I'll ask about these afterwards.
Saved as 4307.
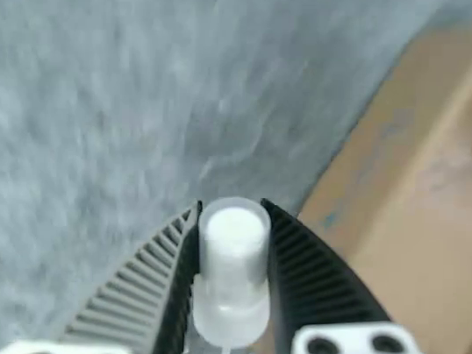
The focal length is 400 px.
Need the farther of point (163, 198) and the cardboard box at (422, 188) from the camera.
cardboard box at (422, 188)

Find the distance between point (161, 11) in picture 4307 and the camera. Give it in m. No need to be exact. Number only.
0.16

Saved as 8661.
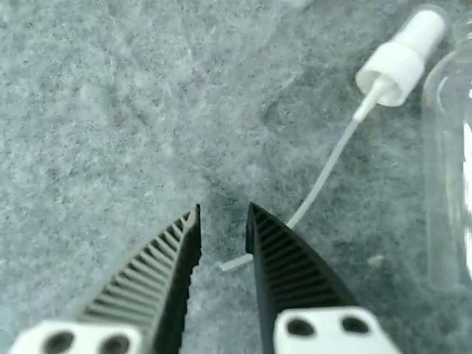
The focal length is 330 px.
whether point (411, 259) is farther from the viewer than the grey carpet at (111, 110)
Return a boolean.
False

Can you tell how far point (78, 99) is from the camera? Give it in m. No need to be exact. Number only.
0.17

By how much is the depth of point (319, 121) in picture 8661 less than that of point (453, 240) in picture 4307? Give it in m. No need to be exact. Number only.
0.06

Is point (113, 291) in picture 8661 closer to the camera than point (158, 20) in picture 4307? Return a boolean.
True

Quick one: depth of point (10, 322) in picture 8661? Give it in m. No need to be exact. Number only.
0.15

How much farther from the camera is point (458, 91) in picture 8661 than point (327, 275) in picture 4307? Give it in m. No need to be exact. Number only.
0.04

